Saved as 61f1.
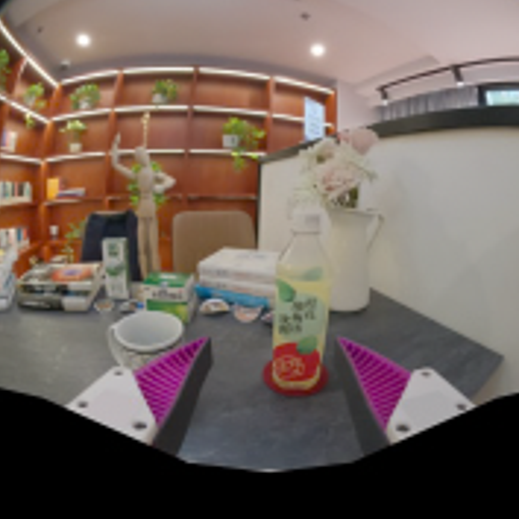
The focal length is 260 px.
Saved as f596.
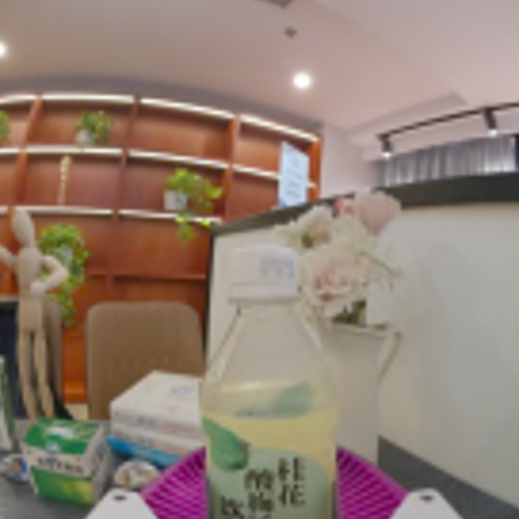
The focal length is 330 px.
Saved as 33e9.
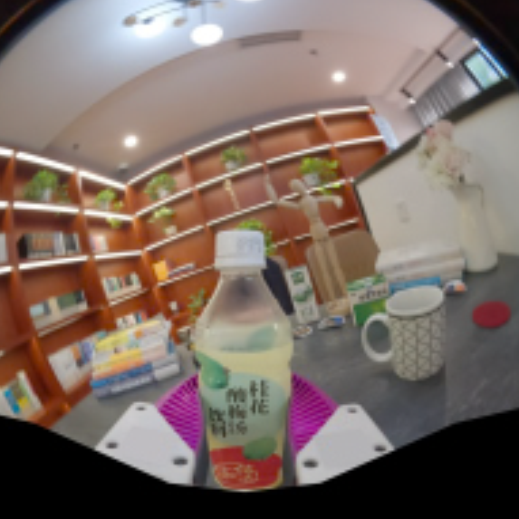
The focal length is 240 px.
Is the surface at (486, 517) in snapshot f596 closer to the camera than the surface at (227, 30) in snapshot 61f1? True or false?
True

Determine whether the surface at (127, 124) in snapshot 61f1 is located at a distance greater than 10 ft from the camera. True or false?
False

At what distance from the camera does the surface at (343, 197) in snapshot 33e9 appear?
8.0 ft

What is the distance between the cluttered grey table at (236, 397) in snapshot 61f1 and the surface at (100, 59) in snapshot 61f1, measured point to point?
10.1 ft

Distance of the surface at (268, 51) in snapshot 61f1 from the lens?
6.2 ft

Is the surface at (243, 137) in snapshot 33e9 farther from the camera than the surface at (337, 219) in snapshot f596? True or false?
True

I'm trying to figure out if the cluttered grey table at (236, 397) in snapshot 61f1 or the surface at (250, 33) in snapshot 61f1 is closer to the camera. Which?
The cluttered grey table at (236, 397) in snapshot 61f1

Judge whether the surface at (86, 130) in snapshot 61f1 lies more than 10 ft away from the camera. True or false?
False

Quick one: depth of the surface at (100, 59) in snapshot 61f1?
5.3 ft

